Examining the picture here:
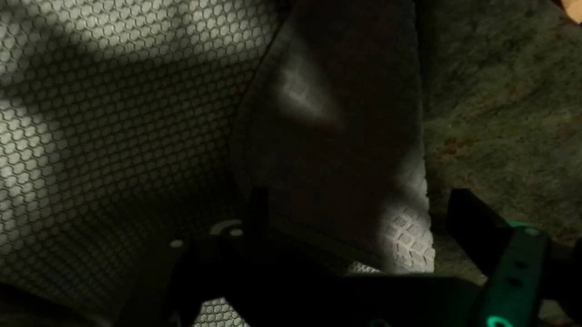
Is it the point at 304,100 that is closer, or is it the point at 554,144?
the point at 304,100

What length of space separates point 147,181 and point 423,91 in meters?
0.21

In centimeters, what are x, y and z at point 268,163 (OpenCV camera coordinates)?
(-1.7, -0.1, 23.0)

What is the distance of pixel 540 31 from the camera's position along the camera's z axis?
0.823 feet

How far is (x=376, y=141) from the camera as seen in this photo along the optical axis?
9.39 inches

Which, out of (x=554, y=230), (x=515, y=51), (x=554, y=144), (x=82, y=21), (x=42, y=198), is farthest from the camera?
(x=554, y=230)

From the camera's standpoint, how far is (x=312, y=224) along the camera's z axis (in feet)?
0.80

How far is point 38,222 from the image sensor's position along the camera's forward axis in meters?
0.22

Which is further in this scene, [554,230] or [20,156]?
[554,230]

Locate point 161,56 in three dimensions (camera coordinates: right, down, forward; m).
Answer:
(-0.080, -0.066, 0.203)

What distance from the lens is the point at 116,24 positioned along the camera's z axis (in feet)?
0.63

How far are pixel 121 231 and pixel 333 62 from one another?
185mm

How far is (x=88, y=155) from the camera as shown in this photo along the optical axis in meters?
0.21

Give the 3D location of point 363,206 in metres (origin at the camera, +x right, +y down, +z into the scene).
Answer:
(0.053, 0.031, 0.251)

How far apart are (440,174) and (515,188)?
8.0cm

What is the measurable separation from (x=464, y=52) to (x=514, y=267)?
203 millimetres

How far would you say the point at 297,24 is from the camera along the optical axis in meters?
0.20

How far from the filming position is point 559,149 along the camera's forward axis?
29.5cm

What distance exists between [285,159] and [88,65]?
133 mm

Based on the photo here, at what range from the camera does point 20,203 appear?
8.27 inches

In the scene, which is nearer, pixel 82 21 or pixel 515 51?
pixel 82 21

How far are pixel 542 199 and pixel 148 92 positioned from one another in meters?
0.35

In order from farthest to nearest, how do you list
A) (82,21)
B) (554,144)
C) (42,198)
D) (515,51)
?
(554,144)
(515,51)
(42,198)
(82,21)
